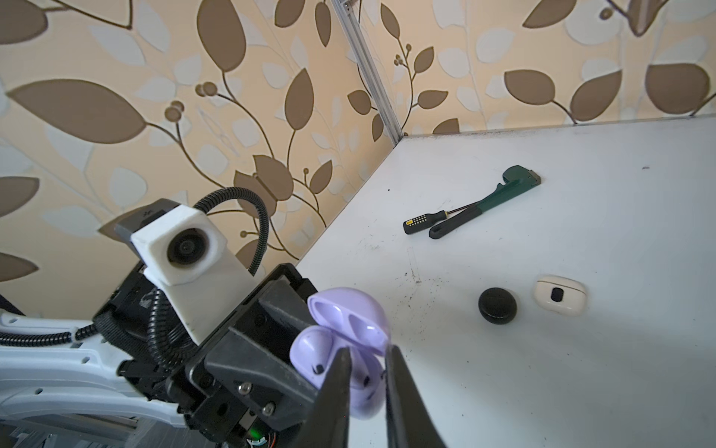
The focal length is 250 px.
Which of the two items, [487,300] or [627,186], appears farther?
[627,186]

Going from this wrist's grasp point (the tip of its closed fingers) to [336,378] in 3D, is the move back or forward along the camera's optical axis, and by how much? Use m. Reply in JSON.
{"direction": "back", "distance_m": 0.020}

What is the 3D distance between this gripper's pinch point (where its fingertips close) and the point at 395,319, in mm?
358

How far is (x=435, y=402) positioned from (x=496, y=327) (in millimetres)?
126

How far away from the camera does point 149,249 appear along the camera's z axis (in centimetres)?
12.2

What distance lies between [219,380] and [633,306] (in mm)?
429

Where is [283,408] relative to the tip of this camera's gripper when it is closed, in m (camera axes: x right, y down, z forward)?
(-0.050, 0.058, 0.057)

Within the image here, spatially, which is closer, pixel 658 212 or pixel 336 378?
pixel 336 378

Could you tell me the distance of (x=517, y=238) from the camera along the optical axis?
424 mm

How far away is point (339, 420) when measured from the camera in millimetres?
65

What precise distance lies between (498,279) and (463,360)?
129mm

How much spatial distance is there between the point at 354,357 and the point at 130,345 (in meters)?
0.225

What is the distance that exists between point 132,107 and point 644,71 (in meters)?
0.928

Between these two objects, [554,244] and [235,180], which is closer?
[554,244]

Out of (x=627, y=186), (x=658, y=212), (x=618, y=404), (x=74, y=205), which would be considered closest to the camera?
(x=618, y=404)

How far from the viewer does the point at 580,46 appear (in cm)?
46.8

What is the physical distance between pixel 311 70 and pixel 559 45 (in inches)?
22.32

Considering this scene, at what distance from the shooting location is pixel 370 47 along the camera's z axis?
757 mm

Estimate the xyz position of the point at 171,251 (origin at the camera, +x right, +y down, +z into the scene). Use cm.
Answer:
(-10.3, 1.7, 13.2)

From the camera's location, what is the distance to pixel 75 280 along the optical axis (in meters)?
0.456

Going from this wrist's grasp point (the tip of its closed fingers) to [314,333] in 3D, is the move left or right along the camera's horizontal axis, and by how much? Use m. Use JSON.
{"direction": "left", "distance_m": 0.024}

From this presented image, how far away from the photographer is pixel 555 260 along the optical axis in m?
0.373

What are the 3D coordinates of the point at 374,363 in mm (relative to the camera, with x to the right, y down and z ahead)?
(3, 59, 109)

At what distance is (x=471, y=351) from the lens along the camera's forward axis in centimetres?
34.5

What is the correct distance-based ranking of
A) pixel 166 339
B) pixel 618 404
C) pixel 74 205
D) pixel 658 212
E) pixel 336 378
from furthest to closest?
1. pixel 74 205
2. pixel 658 212
3. pixel 618 404
4. pixel 166 339
5. pixel 336 378

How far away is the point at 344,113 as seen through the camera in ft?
2.566

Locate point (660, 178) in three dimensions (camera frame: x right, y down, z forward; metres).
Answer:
(0.444, -0.055, 0.379)
